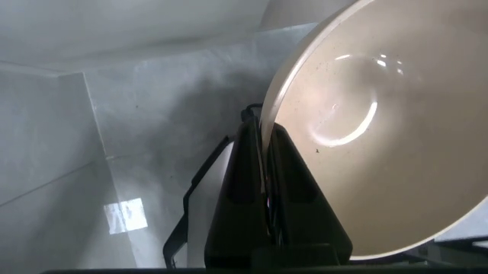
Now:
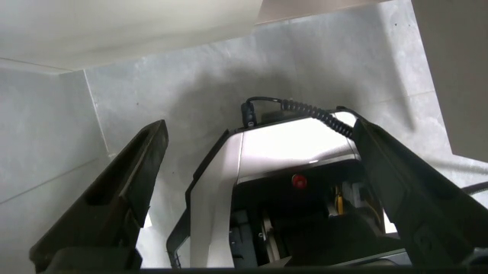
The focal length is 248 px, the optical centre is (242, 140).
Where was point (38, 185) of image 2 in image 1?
[34, 188]
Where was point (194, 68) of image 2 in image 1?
[195, 72]
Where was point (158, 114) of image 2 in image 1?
[157, 117]
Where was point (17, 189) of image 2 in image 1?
[13, 193]
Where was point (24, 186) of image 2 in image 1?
[20, 189]
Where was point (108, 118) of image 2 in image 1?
[107, 120]
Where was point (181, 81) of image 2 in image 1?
[180, 85]
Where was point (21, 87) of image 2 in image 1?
[19, 89]
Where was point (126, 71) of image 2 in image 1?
[125, 74]
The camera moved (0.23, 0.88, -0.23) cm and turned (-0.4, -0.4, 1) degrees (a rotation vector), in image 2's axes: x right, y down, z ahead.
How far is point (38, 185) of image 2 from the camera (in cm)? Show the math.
Same point in image 1: (34, 188)
Lens distortion: small
Corrected for the turn = (34, 188) rotated by (0.4, 0.4, -1) degrees = (38, 190)
Shift in y = 190 - 185 = 5 px, too small to triangulate
Depth ≈ 47.0 cm
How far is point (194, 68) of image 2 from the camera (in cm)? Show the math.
Same point in image 1: (195, 72)
Lens distortion: small
Corrected for the turn = (195, 72) rotated by (0.4, 0.4, -1) degrees = (196, 71)
Shift in y = 71 - 68 = 3 px, too small to triangulate
Depth ≈ 64.8 cm
